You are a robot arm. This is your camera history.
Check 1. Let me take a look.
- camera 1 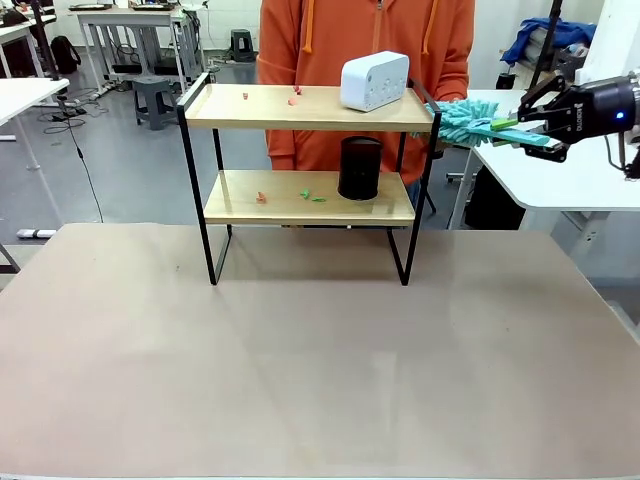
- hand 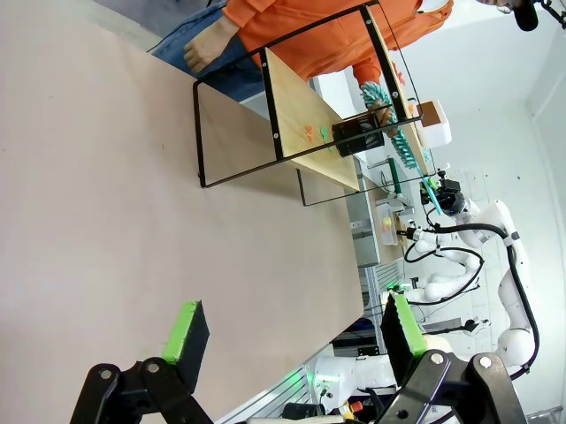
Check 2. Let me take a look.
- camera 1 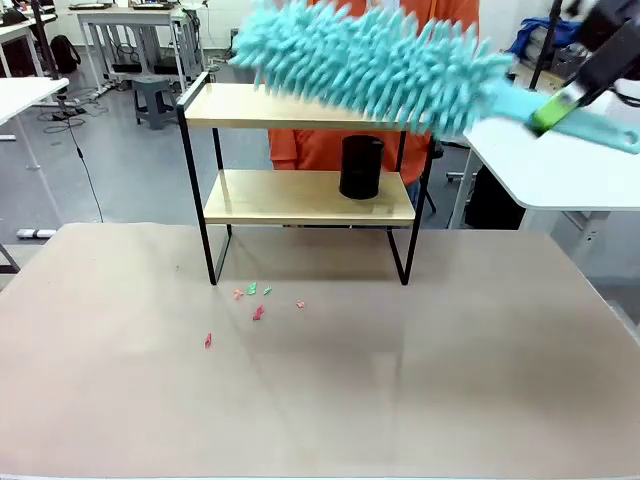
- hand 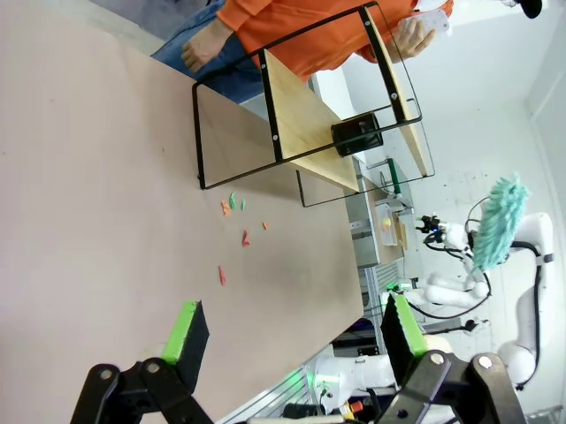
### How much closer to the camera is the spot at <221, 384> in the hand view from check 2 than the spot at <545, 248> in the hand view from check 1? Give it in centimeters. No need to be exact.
180 centimeters

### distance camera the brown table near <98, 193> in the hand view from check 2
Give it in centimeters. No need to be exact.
roughly 34 centimeters

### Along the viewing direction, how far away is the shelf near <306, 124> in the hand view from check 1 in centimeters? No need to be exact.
roughly 55 centimeters

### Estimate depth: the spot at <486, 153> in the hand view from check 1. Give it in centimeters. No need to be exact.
roughly 261 centimeters

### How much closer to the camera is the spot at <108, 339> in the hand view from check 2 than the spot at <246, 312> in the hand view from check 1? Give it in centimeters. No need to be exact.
24 centimeters

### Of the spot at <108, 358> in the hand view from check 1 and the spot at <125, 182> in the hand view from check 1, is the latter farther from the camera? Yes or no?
yes

